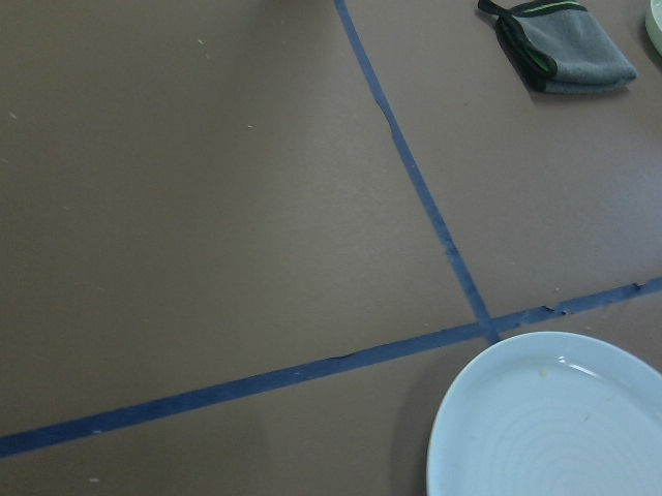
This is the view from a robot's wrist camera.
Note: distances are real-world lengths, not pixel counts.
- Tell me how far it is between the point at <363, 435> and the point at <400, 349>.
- 5.5 cm.
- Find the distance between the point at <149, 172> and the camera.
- 31.9 cm.
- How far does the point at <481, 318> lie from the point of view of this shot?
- 31.1 cm.
